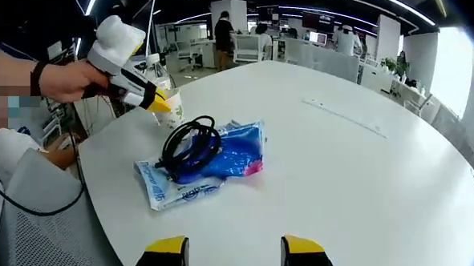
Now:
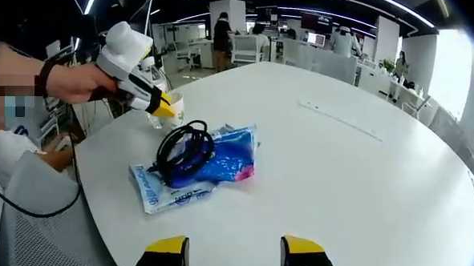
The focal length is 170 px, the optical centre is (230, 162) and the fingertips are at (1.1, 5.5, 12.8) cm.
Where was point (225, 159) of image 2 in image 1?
[233, 154]
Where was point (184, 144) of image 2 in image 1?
[190, 140]
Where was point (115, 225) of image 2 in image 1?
[120, 222]
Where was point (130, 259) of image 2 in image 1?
[133, 258]
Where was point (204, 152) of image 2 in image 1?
[211, 148]
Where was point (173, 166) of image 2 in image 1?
[180, 161]
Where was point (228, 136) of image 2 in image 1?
[235, 132]
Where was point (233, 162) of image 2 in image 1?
[241, 157]
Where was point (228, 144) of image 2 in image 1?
[235, 140]
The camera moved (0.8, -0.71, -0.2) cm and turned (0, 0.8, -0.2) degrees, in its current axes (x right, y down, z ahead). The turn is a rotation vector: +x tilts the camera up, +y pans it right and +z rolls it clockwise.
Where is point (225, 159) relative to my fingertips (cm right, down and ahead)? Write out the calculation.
Same point in image 1: (233, 154)
Lens distortion: small
With the camera's turn undone = (233, 154) rotated by (0, -0.8, 0.2) degrees = (231, 154)
Parallax in x = 231 − 225 = 6 px, too small to triangulate
Depth ≈ 27.0 cm
Right of the camera = (x − centre x) × depth / focal length = (225 − 230) × 27.0 / 170 = -0.8 cm
Down from the camera = (y − centre y) × depth / focal length = (159 − 162) × 27.0 / 170 = -0.5 cm
From the fingertips = (right, down, depth) − fingertips = (-0.8, -0.5, 27.0) − (1.1, 5.5, 12.8) = (-1.9, -6.0, 14.2) cm
Between the fingers? no
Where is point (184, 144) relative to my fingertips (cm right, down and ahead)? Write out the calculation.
Same point in image 1: (190, 140)
Lens distortion: small
With the camera's turn undone = (190, 140) rotated by (0, -0.8, 0.2) degrees = (188, 140)
Parallax in x = 188 − 184 = 4 px, too small to triangulate
Depth ≈ 29.4 cm
Right of the camera ≈ -8.2 cm
Down from the camera ≈ -3.2 cm
From the fingertips = (right, down, depth) − fingertips = (-8.2, -3.2, 29.4) − (1.1, 5.5, 12.8) = (-9.3, -8.7, 16.6) cm
Between the fingers? no
